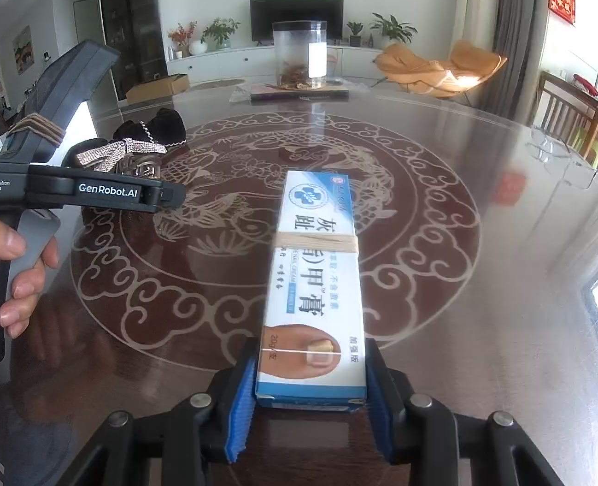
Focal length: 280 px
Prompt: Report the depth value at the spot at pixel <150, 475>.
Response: Around 0.081 m

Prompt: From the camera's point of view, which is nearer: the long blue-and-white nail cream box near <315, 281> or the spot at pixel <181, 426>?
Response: The spot at pixel <181, 426>

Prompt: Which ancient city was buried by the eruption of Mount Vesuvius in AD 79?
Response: Pompeii was buried by the eruption of Mount Vesuvius in AD 79.

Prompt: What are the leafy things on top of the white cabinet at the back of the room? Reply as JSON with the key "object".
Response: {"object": "plants"}

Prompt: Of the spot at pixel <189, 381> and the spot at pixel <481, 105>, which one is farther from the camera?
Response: The spot at pixel <481, 105>

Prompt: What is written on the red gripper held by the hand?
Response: The gripper held by the hand is black, not red, and it reads "GenRobot.AI".

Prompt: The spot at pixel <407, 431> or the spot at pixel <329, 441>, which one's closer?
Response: The spot at pixel <407, 431>

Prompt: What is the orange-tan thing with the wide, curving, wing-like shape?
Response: A lounge chair

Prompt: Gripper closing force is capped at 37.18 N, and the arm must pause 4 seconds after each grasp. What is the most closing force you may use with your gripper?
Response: I may use at most 37.18 N of closing force.

